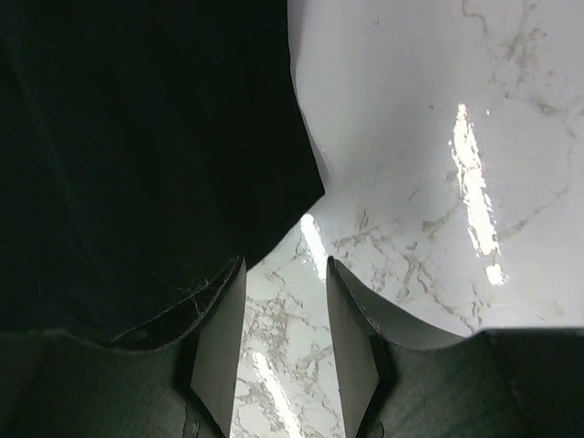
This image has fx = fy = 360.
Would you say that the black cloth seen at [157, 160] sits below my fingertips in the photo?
no
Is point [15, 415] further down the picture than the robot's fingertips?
yes
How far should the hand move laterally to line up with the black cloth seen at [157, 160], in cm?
left by 6 cm
